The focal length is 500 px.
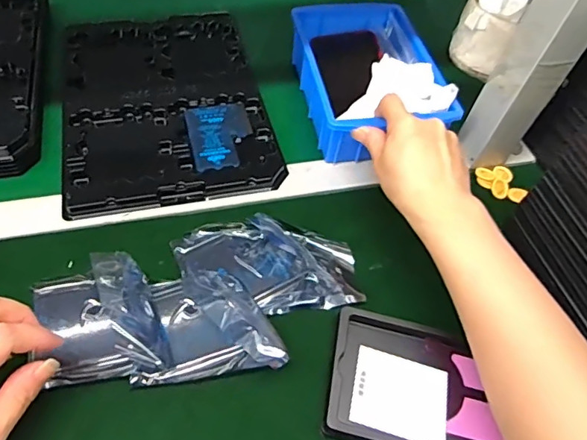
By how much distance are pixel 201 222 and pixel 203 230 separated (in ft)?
0.036

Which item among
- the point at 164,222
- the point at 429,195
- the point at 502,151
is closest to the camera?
the point at 429,195

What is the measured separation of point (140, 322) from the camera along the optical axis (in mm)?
374

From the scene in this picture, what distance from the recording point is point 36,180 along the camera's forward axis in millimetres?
484

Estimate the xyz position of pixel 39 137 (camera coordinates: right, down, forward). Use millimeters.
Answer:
(-269, -87, 497)

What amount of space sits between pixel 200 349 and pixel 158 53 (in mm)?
368

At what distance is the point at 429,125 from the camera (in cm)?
40.9

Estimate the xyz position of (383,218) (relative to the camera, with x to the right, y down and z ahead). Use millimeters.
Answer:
(82, -4, 476)

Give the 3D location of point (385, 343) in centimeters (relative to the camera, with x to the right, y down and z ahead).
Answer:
(7.0, 9.5, 40.3)

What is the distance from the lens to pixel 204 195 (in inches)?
18.35

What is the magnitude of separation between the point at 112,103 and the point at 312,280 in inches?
11.44

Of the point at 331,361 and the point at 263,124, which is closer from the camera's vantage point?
the point at 331,361

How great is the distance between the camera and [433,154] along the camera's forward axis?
0.399 m

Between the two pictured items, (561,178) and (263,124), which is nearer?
(561,178)

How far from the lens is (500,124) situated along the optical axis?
0.484m

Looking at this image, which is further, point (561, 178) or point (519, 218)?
point (519, 218)

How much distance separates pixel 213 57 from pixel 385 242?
12.02 inches

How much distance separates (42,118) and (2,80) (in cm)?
5.6

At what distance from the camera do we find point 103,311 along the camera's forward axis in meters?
0.383

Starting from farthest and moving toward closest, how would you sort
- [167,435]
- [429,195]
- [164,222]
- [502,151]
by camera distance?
[502,151]
[164,222]
[429,195]
[167,435]

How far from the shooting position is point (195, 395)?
36.9 cm

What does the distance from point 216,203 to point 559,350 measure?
290 millimetres

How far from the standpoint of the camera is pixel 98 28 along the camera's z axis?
1.927 ft
